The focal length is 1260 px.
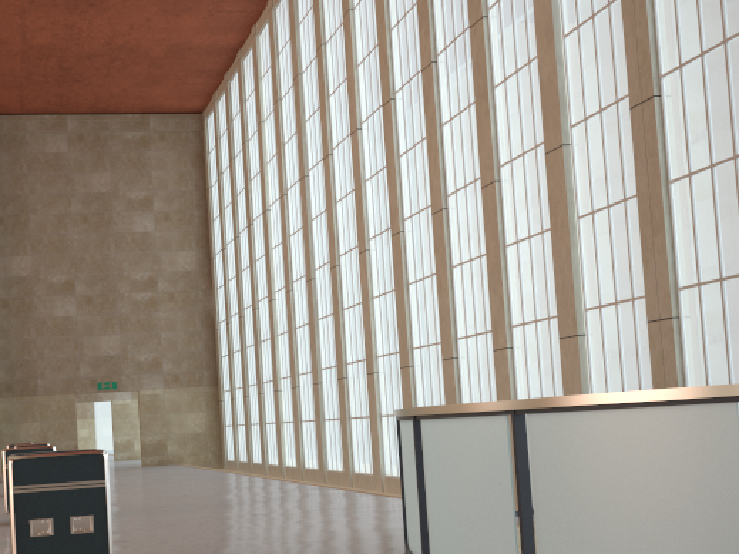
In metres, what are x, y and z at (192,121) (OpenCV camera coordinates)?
(-8.80, -7.71, 62.73)

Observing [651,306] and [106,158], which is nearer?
[651,306]

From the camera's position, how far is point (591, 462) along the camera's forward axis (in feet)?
31.4

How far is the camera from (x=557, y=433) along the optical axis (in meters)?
9.92

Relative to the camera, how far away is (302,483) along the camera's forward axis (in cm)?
3436

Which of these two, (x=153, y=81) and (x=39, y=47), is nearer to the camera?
(x=39, y=47)

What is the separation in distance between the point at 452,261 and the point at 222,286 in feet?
104

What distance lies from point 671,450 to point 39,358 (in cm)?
5360

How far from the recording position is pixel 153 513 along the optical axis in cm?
2567

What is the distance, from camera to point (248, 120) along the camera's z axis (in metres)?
52.5

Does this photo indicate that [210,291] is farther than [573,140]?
Yes

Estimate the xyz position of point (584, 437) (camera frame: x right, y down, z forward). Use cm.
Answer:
(163, 123, 964)

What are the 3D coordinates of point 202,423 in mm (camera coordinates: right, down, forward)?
(-8171, 7192, 61164)

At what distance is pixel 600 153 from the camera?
881 inches

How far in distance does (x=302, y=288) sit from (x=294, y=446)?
6304mm

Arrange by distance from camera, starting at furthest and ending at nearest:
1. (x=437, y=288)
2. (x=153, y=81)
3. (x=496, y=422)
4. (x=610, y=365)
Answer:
(x=153, y=81)
(x=437, y=288)
(x=610, y=365)
(x=496, y=422)

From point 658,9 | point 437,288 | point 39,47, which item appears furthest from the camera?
point 39,47

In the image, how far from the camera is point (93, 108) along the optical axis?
2383 inches

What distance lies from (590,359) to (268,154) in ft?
91.5

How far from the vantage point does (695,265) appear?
19479mm

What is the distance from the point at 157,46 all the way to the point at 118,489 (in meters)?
21.1

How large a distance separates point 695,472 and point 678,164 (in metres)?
11.8

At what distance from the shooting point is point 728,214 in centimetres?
1860
